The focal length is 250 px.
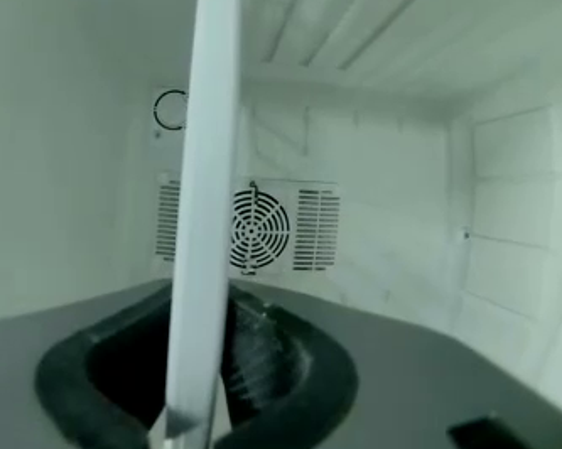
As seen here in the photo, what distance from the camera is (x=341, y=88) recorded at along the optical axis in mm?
273

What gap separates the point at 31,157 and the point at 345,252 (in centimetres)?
30.4

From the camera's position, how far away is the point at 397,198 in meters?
0.313

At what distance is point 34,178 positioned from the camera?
104 mm

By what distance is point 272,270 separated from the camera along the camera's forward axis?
288mm

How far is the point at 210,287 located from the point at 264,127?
0.223 meters

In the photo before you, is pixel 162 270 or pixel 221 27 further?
pixel 162 270

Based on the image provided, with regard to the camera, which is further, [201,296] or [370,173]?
[370,173]

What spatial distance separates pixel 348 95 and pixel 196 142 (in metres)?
0.267

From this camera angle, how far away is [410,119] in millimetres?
303

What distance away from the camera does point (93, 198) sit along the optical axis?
0.169 metres

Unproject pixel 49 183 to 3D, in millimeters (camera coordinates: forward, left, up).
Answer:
(118, 144, 18)

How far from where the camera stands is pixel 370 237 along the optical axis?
31.1 cm

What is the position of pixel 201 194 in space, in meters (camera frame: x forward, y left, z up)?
(0.066, 0.021, 0.007)

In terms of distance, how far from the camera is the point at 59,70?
97 millimetres

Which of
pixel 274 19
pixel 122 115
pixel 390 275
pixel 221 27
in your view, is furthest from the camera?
pixel 390 275

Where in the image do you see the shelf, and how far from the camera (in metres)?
[211,102], 0.063 metres
